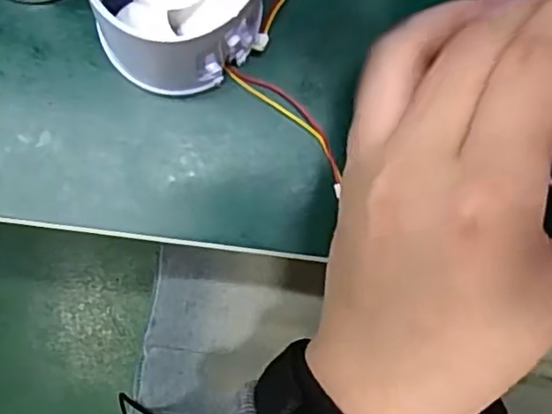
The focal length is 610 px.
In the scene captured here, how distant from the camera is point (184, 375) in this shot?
0.403 m

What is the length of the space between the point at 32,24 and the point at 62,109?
3.0 cm

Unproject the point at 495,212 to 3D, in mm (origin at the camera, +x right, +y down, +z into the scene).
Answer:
(50, 2, 161)

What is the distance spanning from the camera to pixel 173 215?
214mm

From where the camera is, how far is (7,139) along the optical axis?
0.683 feet

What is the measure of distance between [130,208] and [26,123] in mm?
48

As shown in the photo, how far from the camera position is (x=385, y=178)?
17.3cm

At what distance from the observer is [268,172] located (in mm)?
220

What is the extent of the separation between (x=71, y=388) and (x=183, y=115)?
809mm

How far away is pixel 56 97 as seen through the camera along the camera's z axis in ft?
0.692

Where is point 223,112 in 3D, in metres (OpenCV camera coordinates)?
(-0.020, -0.032, 0.218)

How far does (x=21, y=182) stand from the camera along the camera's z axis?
20.7cm

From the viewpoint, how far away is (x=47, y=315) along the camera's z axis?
90.5 cm

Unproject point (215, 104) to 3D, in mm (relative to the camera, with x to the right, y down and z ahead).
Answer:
(-22, -34, 218)

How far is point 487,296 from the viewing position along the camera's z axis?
0.169m

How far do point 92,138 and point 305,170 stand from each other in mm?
75

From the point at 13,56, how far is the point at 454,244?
154 millimetres
